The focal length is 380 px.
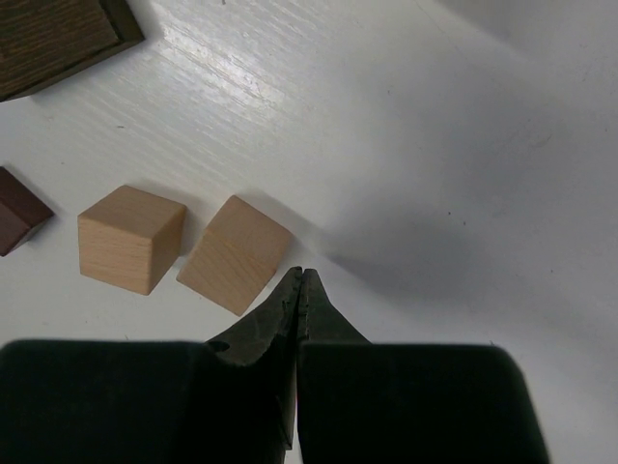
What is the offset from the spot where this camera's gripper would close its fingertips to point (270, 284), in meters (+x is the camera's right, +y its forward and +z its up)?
(-0.016, 0.030, -0.007)

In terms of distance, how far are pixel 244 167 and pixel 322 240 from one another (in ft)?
0.146

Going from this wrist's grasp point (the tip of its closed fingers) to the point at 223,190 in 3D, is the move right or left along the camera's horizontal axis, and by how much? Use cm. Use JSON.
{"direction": "left", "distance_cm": 3.4}

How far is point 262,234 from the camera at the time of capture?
0.499 feet

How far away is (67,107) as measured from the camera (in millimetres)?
150

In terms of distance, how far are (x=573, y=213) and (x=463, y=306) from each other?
5.9cm

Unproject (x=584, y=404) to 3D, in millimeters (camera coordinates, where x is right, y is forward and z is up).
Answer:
(136, 190, -88)

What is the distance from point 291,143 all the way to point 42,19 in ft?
0.294

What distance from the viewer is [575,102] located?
124 mm

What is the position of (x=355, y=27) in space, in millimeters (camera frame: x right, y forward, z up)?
(13, 122, 66)

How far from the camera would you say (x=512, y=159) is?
13.6cm

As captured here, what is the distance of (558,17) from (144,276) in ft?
0.556

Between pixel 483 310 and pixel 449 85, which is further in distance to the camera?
pixel 483 310

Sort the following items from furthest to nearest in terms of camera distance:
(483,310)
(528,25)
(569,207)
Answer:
(483,310) > (569,207) > (528,25)

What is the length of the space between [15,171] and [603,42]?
0.760 feet

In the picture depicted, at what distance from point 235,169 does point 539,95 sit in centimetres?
11.3

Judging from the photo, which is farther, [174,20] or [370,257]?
[370,257]

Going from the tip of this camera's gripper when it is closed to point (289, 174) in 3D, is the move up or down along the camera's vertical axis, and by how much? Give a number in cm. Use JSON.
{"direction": "up", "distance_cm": 4.1}

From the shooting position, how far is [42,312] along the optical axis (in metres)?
0.214

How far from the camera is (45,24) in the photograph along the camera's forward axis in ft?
0.400

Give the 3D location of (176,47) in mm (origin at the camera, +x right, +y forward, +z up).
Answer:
(-50, 133, 64)

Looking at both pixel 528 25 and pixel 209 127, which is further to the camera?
pixel 209 127

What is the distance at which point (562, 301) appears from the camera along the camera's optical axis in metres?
0.162

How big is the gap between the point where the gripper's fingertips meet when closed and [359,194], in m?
0.040

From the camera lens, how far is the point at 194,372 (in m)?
0.038

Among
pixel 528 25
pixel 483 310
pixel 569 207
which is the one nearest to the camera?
pixel 528 25

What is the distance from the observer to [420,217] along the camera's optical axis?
0.152m
